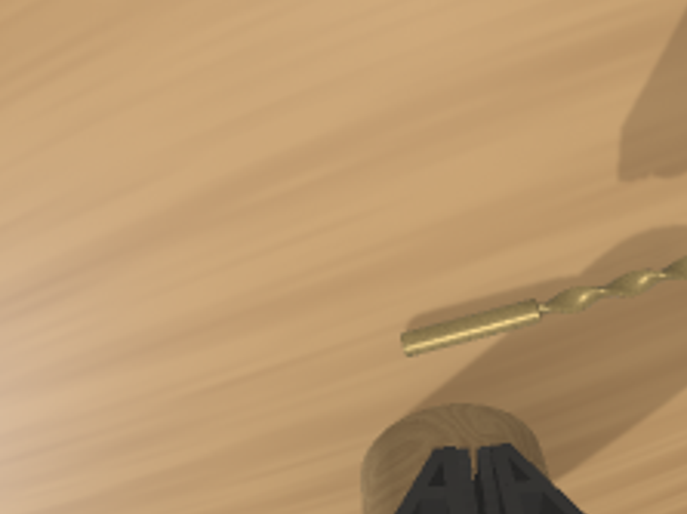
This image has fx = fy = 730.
What is the direct line distance between the point at (315, 152) and the point at (593, 93), in inches? Roughly is fine. Return JSON.
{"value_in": 2}

How far away from the viewer does the point at (315, 152) sit, in inches? Roughly is fine. Return JSON.
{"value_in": 5}

Compared with the point at (617, 420), is the point at (328, 10) closer to the camera? Return JSON.
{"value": true}

Report the depth value at the point at (537, 370). Answer in inches. Roughly is fine. Return JSON.
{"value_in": 6}

Checking: how far is the point at (207, 210) from my camera right now, in inches? Roughly is fine. Return JSON.
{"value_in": 5}

How far back from the lens is the point at (593, 93), in inches? Roughly is fine. Return JSON.
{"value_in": 5}

What's the range from the camera to the point at (577, 161), in inches? Roughly is fine. Return JSON.
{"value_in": 5}

